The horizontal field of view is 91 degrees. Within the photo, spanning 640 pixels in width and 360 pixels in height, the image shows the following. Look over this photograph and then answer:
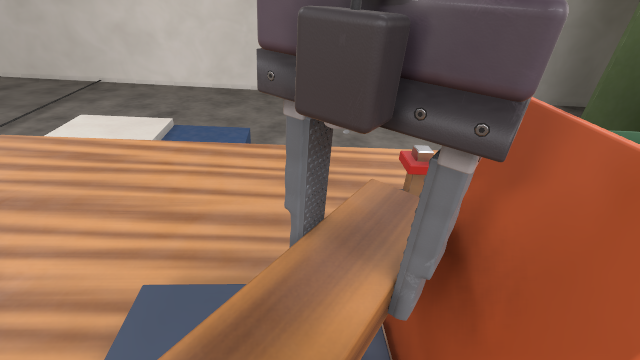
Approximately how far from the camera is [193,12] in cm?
340.4

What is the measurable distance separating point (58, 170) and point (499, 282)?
66.1 centimetres

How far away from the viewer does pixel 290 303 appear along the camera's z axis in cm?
15.1

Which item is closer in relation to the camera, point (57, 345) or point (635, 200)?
point (635, 200)

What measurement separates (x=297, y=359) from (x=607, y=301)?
128mm

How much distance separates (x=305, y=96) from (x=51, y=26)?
4641 mm

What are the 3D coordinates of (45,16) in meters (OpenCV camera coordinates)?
(-2.898, -1.726, 3.328)

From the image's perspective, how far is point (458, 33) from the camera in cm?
9.5

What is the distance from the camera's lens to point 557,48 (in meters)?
3.871

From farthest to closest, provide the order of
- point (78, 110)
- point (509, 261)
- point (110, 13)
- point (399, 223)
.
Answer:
point (110, 13) > point (78, 110) > point (399, 223) > point (509, 261)

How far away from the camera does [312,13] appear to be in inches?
3.84

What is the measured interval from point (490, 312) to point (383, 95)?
0.495 feet

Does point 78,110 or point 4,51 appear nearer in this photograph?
point 78,110

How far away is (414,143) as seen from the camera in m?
2.769

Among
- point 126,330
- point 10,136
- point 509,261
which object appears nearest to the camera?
point 509,261

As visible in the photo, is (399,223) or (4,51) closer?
(399,223)

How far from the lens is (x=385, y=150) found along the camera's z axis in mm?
707

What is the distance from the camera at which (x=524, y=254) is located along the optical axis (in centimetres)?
16.9

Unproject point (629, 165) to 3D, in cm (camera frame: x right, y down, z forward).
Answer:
(13.0, -0.6, 13.2)

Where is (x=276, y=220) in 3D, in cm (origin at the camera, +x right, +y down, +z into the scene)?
(-6.4, 6.0, 46.5)

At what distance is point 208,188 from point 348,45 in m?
0.475

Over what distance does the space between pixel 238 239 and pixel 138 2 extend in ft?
12.898

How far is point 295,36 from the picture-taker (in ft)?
0.421
